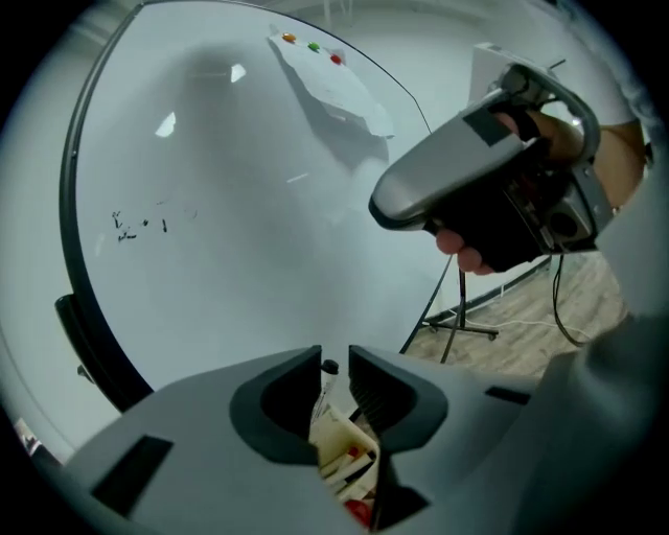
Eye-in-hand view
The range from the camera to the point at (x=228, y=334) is 107 mm.
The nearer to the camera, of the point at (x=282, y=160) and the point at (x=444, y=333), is the point at (x=282, y=160).
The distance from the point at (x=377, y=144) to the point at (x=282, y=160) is 222 mm.
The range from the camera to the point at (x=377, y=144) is 257 mm.
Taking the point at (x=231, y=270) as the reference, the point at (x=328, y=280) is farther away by 62 mm.
